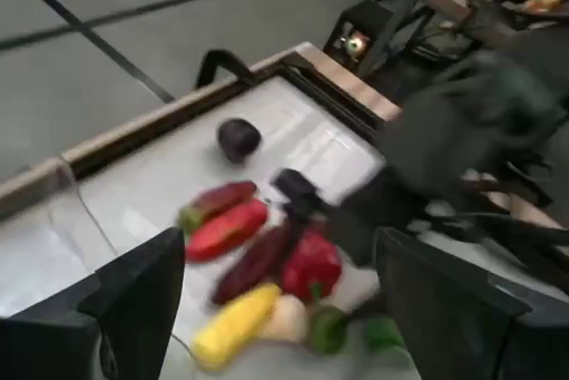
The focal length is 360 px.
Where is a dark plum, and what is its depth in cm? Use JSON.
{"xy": [239, 138], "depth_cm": 50.5}
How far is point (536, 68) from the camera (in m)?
0.27
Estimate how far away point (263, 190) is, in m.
0.54
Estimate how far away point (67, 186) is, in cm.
43.4
